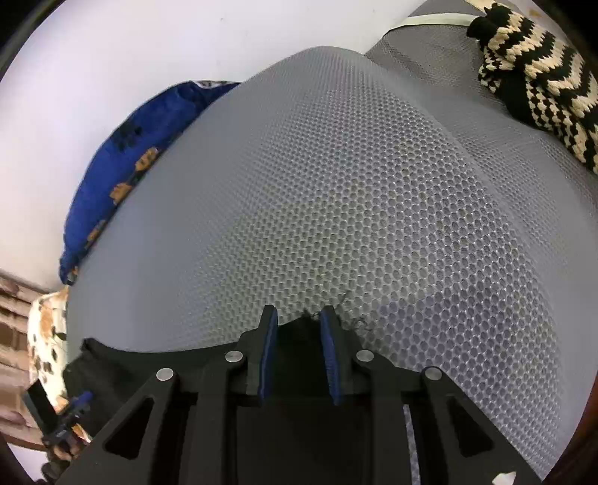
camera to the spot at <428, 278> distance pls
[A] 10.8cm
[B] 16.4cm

A

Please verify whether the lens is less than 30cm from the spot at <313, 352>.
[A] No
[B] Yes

B

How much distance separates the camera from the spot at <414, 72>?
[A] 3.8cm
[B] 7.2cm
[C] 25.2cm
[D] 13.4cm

C

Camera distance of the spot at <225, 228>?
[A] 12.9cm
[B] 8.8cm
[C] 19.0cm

C

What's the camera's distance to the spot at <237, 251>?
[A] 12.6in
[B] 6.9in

B

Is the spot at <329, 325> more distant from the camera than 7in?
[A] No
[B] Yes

A

